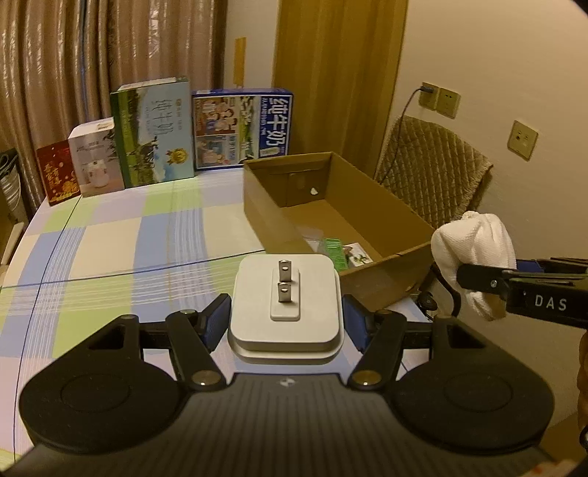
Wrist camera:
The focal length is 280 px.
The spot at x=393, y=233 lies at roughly 480 mm from the camera.
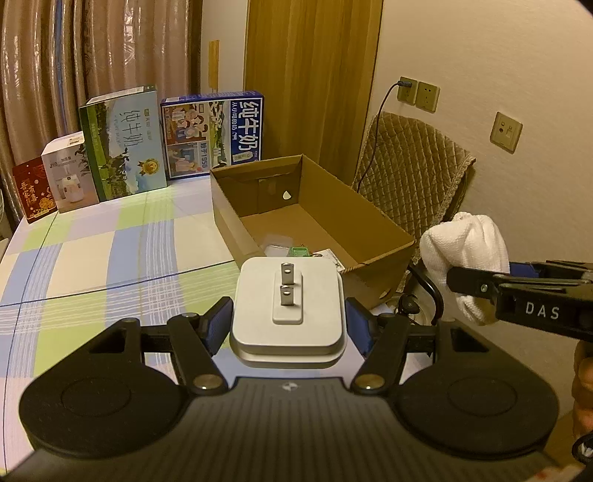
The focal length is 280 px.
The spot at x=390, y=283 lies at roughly 409 mm from the camera.
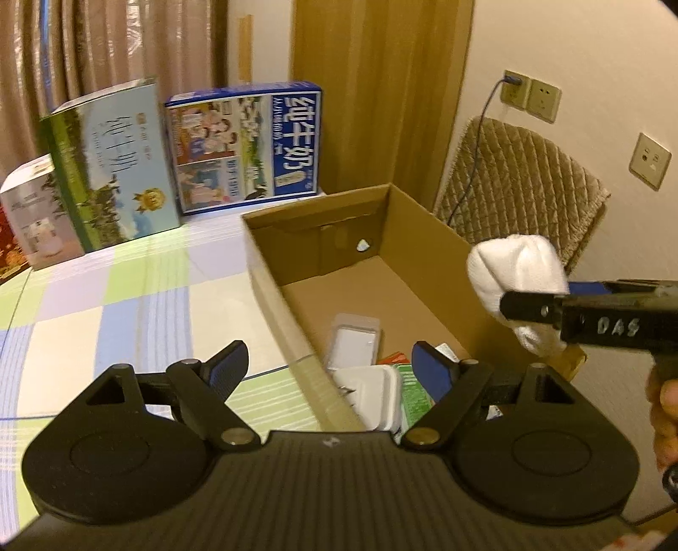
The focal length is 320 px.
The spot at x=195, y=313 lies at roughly 396 mm from the camera.
